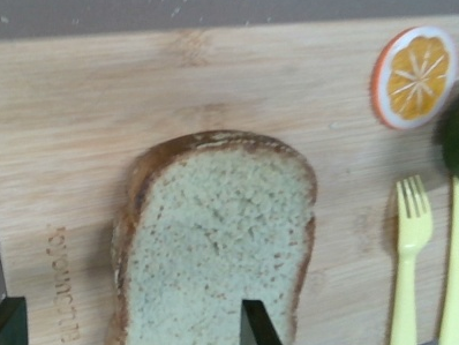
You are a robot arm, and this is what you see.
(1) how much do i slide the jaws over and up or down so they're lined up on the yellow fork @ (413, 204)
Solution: Right by 0.163 m / up by 0.016 m.
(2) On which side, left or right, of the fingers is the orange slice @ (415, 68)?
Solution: Right.
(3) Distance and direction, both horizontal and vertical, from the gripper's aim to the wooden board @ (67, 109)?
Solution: Left by 0.033 m / up by 0.075 m.
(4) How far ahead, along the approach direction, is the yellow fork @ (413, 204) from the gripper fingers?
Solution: Roughly 0.109 m.
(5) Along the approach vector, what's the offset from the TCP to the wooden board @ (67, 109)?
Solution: Roughly 0.045 m.
